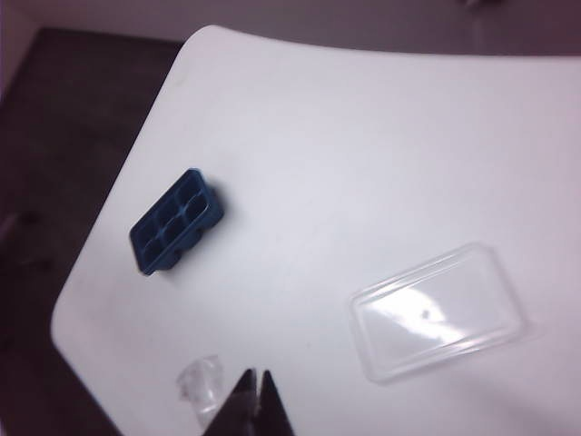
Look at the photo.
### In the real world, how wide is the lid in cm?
6.6

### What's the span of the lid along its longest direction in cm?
11.5

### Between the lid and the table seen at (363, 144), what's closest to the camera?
lid

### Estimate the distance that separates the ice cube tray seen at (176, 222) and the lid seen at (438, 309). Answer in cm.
27.8

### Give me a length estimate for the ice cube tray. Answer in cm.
11.8

